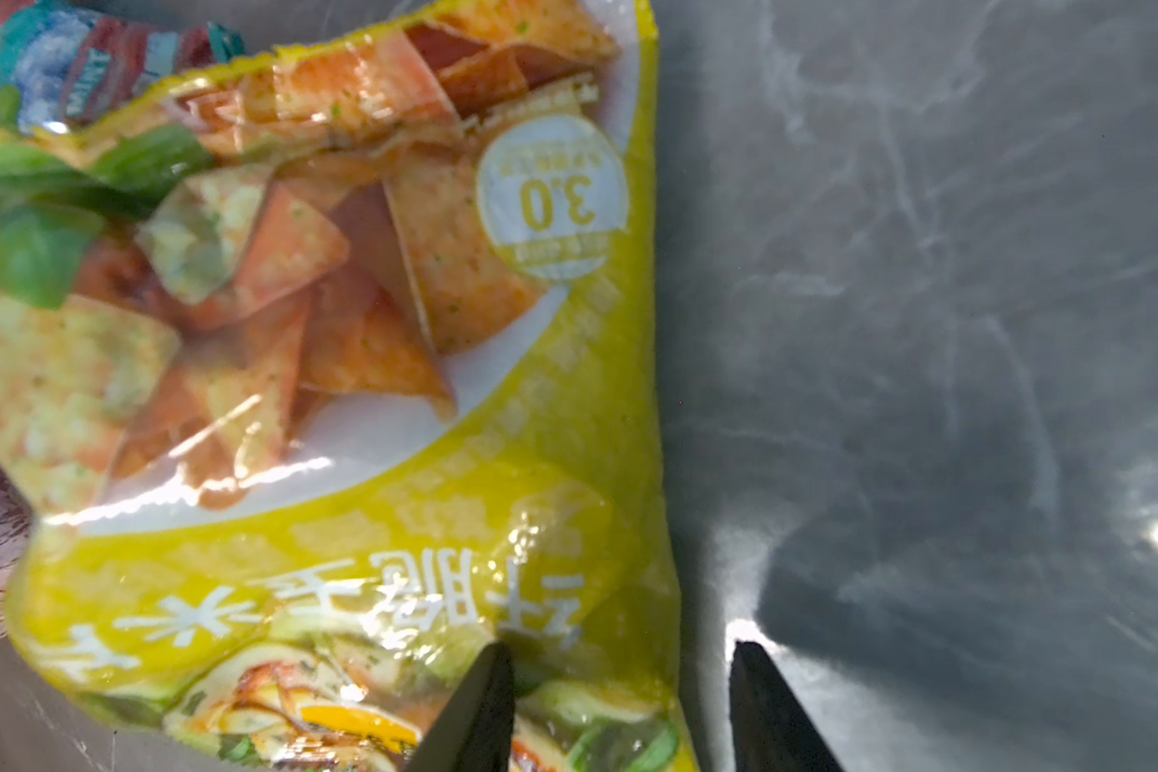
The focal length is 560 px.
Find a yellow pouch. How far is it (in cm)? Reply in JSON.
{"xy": [280, 312], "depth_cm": 7.9}
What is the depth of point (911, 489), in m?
0.09
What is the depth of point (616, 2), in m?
0.08
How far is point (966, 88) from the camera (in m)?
0.07
